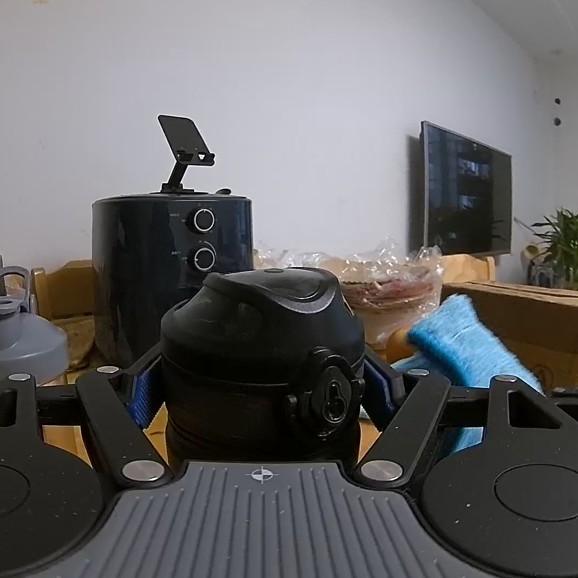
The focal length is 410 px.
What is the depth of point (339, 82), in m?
1.294
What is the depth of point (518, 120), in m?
2.205
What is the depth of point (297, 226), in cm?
125.0
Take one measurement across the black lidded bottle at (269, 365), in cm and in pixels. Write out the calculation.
Real size ≈ 5.8 cm
Edge pixels: (161, 369), (364, 363)
Size in the image = √((364 − 161)² + (369 − 363)²) = 203 px
